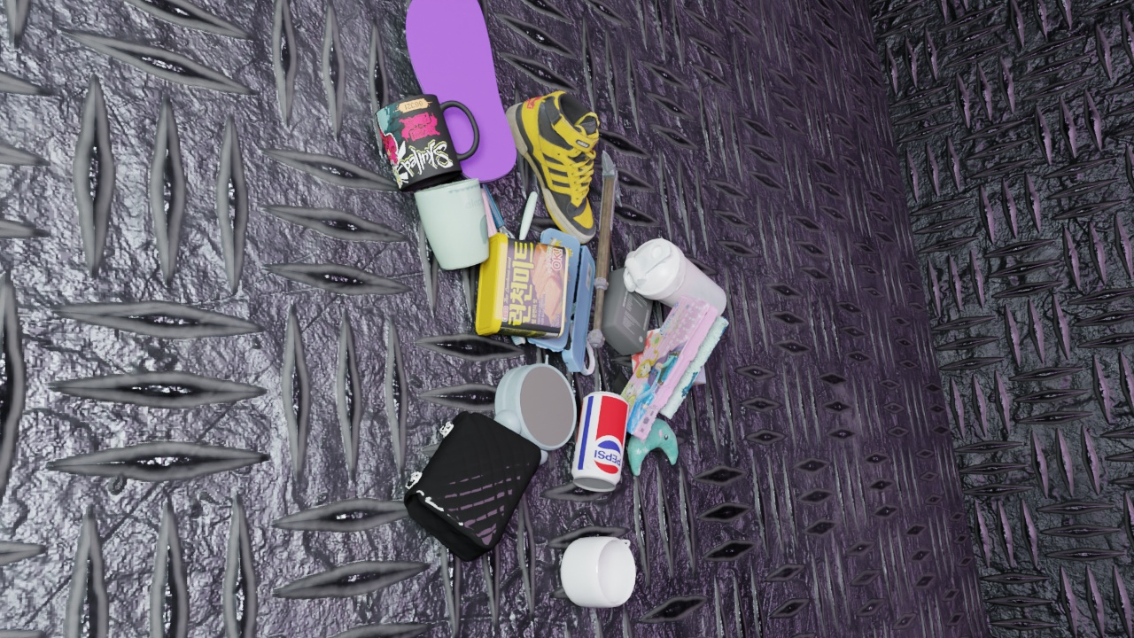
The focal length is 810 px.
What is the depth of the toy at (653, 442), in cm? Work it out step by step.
Opposite edges: (626, 453), (676, 437)
Physical size across the line of sight ≈ 8.4 cm
Size in the image = √((676 − 626)² + (453 − 437)²) = 52 px
Depth = focal length × physical size ÷ size in the image = 810 × 8.4 ÷ 52 = 130.8 cm
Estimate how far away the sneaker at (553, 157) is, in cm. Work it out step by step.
Opposite edges: (544, 94), (589, 240)
Physical size across the line of sight ≈ 23.1 cm
Size in the image = √((589 − 544)² + (240 − 94)²) = 153 px
Depth = focal length × physical size ÷ size in the image = 810 × 23.1 ÷ 153 = 122.3 cm
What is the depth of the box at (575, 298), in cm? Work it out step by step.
Opposite edges: (578, 242), (567, 371)
Physical size across the line of sight ≈ 19.0 cm
Size in the image = √((578 − 567)² + (371 − 242)²) = 129 px
Depth = focal length × physical size ÷ size in the image = 810 × 19.0 ÷ 129 = 119.3 cm
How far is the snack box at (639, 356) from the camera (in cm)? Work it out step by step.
Opposite edges: (630, 356), (706, 375)
Physical size across the line of sight ≈ 13.0 cm
Size in the image = √((706 − 630)² + (375 − 356)²) = 78 px
Depth = focal length × physical size ÷ size in the image = 810 × 13.0 ÷ 78 = 135.0 cm
